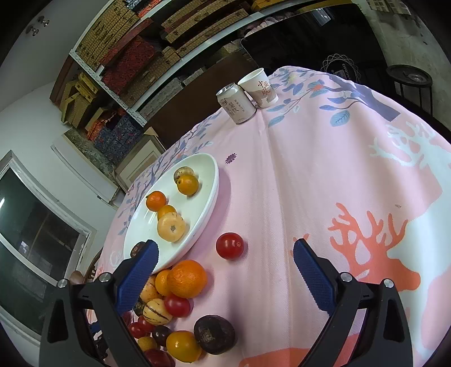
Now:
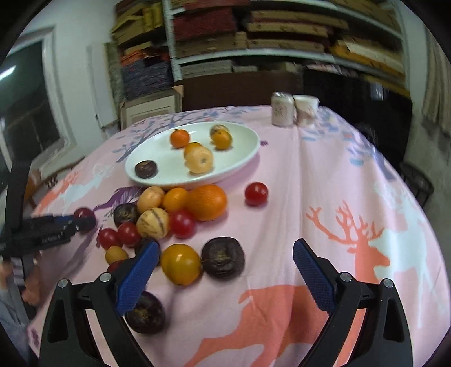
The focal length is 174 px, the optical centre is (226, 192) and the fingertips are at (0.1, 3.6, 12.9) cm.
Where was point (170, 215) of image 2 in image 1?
[165, 301]
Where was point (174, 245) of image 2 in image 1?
[171, 334]
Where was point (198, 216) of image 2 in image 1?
[185, 296]
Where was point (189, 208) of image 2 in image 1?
[174, 292]
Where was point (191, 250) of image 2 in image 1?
[185, 333]
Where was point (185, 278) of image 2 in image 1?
[188, 358]
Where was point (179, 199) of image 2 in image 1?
[165, 284]
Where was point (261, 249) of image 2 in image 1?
[249, 312]
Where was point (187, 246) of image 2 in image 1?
[181, 332]
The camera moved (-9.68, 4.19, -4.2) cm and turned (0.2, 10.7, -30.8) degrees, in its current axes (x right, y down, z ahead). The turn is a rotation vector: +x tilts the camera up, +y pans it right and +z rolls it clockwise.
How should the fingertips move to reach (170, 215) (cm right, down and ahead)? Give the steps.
Same point in image 1: (165, 301)
Lens distortion: too large to triangulate
Depth: about 19.1 cm
Right of the camera: about -6.5 cm
Down from the camera: about 2.6 cm
From the fingertips = (right, down, depth) - fingertips = (-6.5, 2.6, 19.1) - (0.1, 3.6, 12.9) = (-6.6, -1.0, 6.2) cm
Is that point where the fingertips would close? no
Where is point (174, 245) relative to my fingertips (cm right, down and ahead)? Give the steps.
Same point in image 1: (171, 334)
Lens distortion: too large to triangulate
Depth: about 14.9 cm
Right of the camera: about -4.8 cm
Down from the camera: about 4.8 cm
From the fingertips = (right, down, depth) - fingertips = (-4.8, 4.8, 14.9) - (0.1, 3.6, 12.9) = (-4.9, 1.2, 2.0) cm
Is that point where the fingertips would close? no
